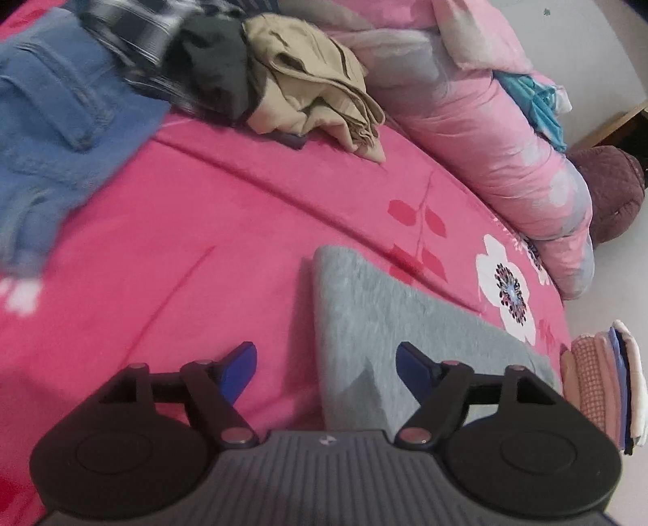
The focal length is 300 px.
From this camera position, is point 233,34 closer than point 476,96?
Yes

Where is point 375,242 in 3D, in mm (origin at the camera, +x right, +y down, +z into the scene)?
(44, -29, 268)

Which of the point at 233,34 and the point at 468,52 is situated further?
the point at 468,52

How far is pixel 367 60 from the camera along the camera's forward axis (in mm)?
375

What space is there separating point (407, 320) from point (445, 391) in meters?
0.136

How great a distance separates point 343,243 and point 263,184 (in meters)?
0.080

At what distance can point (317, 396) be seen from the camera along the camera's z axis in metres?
0.157

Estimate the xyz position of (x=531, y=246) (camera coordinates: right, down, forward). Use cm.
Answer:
(61.9, -8.6, 75.2)

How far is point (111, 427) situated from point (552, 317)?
2.887 feet

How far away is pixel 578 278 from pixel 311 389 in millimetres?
1089

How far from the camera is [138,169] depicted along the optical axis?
15.9cm

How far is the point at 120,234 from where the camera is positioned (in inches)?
5.31

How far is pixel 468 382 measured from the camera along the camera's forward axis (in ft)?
0.278

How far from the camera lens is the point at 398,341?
196mm

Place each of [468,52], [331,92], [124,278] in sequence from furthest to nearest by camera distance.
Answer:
[468,52] > [331,92] > [124,278]

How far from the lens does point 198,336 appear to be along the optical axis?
0.455 feet

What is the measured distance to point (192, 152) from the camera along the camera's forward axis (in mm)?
194

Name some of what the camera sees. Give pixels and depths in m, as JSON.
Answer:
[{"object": "pink duvet", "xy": [506, 142], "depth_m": 0.443}, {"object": "dark garment", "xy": [215, 69], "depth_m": 0.185}, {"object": "pink bedspread", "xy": [227, 227], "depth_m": 0.183}, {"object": "grey fleece garment", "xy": [377, 320], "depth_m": 0.190}]
